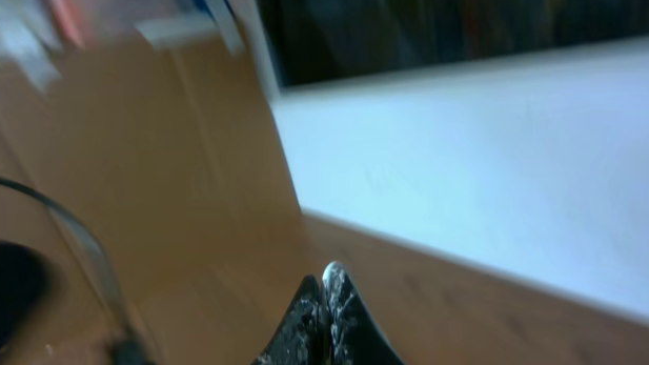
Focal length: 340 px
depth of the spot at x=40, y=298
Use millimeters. 193 millimeters
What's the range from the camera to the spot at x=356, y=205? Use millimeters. 893 millimeters
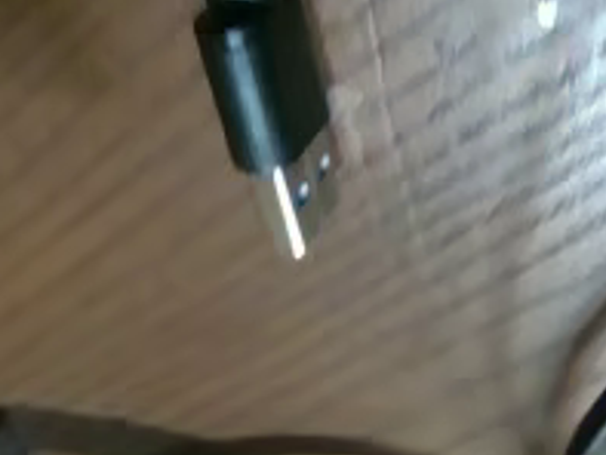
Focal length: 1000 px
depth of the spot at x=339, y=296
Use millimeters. 142 millimeters
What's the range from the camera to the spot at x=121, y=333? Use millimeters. 155 millimeters
